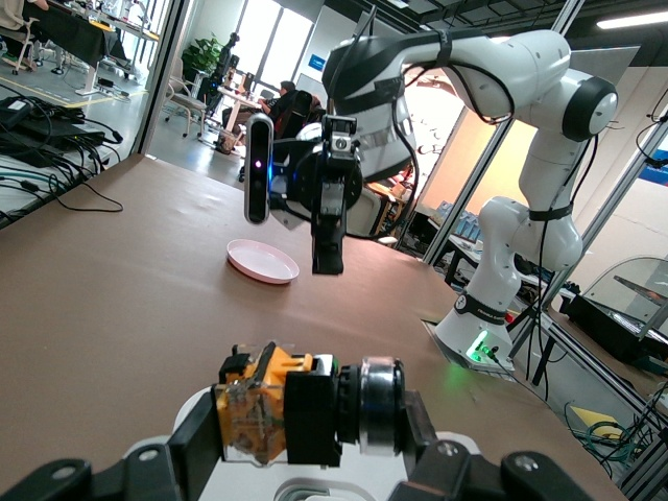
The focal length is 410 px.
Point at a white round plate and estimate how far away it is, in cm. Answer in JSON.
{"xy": [258, 260], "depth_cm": 99.2}
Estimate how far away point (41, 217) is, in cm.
77.8
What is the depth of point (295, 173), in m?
0.414
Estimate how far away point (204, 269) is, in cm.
86.4
